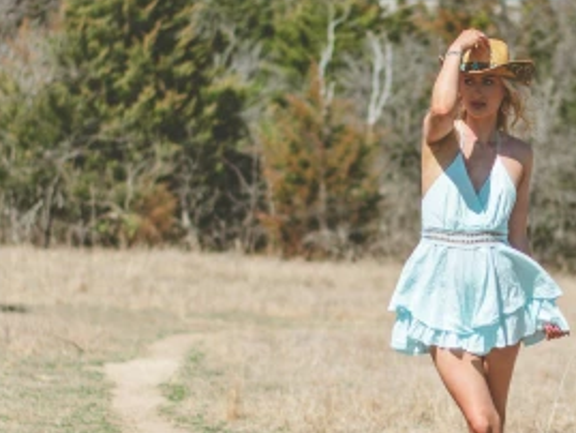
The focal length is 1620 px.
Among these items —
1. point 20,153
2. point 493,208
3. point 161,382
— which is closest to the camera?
point 493,208

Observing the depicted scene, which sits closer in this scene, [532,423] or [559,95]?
[532,423]

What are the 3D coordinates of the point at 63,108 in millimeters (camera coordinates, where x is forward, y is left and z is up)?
(44664, 5976, 2889)

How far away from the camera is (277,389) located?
15458 mm

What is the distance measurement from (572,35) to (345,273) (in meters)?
11.5

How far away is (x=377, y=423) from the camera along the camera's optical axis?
41.8 ft

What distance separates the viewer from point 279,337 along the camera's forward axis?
21.7 m

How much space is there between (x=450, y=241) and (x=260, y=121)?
4211 centimetres

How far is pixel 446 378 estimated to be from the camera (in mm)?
7052

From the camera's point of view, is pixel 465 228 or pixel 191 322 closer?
pixel 465 228

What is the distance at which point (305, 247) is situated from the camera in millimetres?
44268

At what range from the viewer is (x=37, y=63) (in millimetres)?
45694

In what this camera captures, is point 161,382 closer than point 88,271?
Yes

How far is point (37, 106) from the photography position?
44621 mm

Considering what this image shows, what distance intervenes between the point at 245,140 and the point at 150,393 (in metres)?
33.7

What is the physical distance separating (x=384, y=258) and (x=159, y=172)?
21.7 feet

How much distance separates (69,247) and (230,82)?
772 centimetres

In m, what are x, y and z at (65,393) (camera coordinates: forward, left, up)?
(15.09, 2.02, -1.62)

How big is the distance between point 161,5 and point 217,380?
31.1 metres

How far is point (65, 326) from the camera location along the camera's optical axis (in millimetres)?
21116

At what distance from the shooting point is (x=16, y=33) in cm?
5119

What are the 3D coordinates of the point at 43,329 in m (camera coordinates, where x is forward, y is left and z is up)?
(20.08, 2.93, -1.37)

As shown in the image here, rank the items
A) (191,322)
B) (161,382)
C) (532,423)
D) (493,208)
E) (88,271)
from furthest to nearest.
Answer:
1. (88,271)
2. (191,322)
3. (161,382)
4. (532,423)
5. (493,208)
